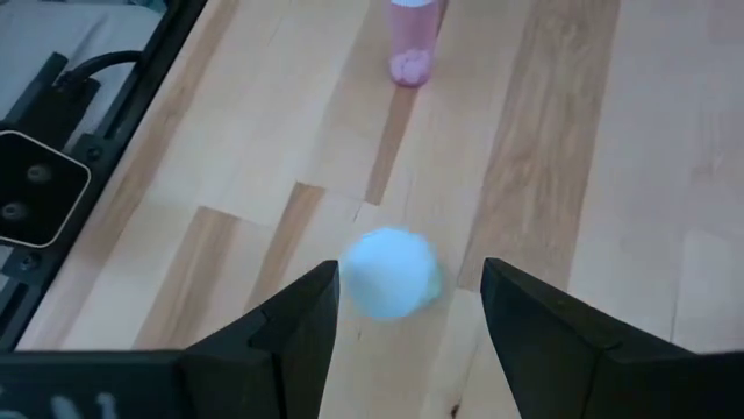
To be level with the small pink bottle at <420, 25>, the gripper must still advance 8 cm.
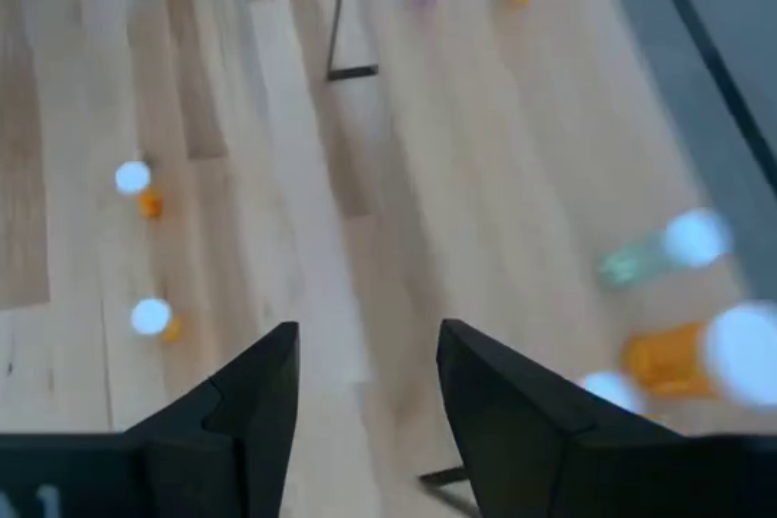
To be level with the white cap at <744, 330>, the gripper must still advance 10 cm.
